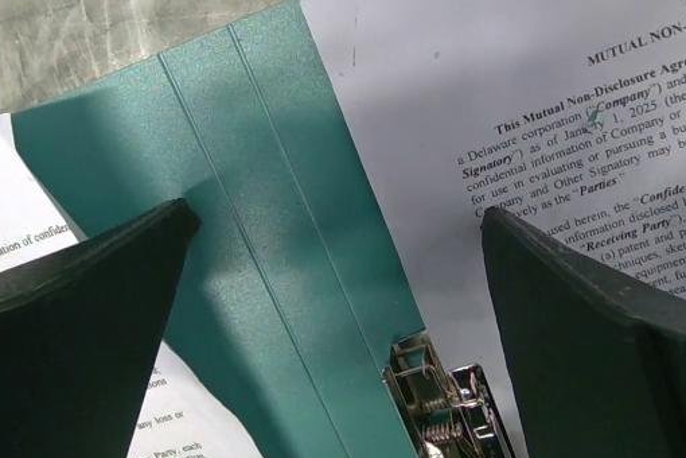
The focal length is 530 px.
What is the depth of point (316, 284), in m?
0.16
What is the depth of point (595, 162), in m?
0.15
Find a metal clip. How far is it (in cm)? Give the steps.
Pixel: (445, 407)
Opposite edges: (407, 429), (490, 393)
Size in the image = √((490 - 407)² + (429 - 393)²) = 90 px
Physical size ≈ 2.9 cm
Distance from the camera = focal length · physical size / size in the image = 530 · 2.9 / 90 = 17.1 cm
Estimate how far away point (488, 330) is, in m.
0.16
